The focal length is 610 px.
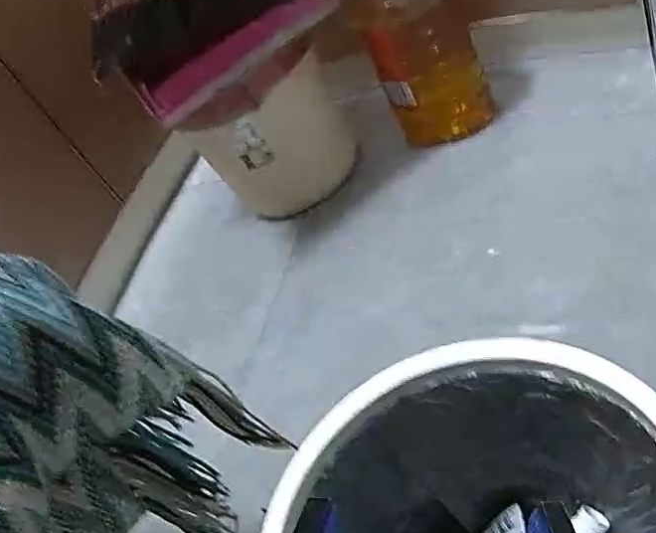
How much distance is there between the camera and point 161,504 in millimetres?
391

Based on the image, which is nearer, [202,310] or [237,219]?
[202,310]

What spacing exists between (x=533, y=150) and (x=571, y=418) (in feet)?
1.891

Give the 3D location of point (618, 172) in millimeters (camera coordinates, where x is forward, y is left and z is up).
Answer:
(727, -369, 132)

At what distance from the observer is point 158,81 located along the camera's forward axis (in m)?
0.807

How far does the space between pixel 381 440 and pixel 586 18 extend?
82.3 cm

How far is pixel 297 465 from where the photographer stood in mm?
341

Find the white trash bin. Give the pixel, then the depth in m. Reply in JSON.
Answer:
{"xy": [619, 371], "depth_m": 0.286}

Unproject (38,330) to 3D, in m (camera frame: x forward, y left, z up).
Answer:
(0.298, 0.154, -0.028)

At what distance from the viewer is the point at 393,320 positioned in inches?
28.91

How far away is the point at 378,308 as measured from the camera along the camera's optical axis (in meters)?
0.759

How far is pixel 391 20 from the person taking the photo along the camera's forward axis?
78.8cm

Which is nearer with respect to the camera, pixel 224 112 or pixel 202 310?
pixel 224 112

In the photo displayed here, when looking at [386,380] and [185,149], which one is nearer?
[386,380]

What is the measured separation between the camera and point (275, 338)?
0.810 metres

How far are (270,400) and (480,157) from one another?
449mm

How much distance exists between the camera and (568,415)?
0.327 meters

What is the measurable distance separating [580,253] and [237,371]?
0.462 m
